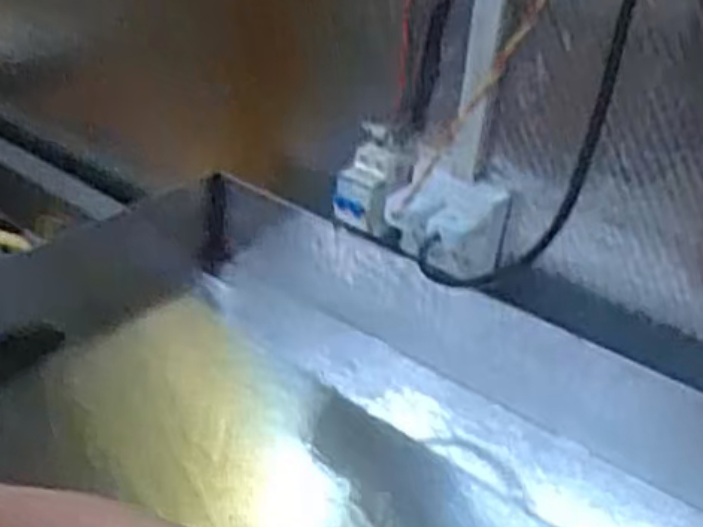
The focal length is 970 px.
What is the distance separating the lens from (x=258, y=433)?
0.883 meters

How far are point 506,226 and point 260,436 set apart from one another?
29.0 cm

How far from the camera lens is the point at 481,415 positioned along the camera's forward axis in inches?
34.53

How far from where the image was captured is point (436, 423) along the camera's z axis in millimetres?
865

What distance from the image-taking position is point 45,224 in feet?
4.492

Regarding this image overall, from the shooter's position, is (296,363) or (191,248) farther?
(191,248)

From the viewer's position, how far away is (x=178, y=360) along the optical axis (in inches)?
35.85

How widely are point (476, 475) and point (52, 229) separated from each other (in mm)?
767

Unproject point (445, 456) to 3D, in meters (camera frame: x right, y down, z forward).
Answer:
(0.082, 0.170, 0.869)

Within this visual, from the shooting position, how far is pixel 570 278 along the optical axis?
848 mm

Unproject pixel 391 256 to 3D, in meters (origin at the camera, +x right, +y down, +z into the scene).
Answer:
(0.038, -0.007, 0.954)

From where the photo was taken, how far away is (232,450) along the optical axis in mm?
897

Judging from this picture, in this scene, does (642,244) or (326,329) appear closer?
(642,244)

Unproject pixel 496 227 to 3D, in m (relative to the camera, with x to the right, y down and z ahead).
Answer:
(0.125, -0.031, 0.861)

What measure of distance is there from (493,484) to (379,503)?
0.107 meters

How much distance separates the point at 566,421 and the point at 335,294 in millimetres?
302

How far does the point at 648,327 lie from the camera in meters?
0.840

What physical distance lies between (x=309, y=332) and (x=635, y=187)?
0.351 meters

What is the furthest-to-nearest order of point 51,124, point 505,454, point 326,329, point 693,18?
1. point 51,124
2. point 326,329
3. point 505,454
4. point 693,18

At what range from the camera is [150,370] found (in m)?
0.906

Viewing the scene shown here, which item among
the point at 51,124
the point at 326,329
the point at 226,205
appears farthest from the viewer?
the point at 51,124

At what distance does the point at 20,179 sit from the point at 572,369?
89.9cm
